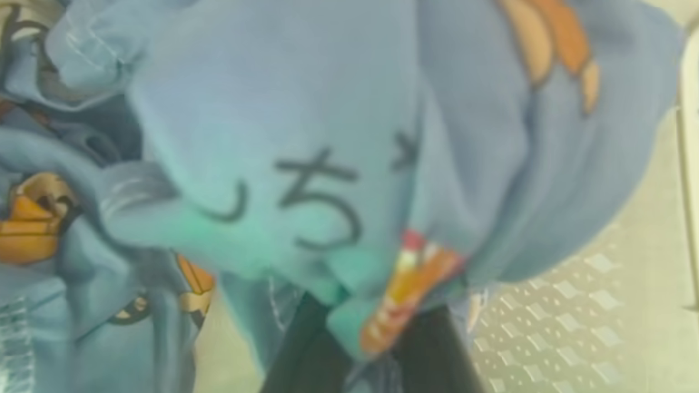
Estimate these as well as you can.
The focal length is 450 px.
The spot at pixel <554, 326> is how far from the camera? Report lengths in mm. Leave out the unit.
163

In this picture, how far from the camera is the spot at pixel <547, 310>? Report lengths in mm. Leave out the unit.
165

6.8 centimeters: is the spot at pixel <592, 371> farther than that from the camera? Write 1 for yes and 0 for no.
1

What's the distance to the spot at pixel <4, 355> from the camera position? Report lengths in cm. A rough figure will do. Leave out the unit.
13

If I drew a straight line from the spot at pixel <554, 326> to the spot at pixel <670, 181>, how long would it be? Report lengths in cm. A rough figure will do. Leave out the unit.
7

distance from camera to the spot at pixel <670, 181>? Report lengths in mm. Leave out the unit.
114

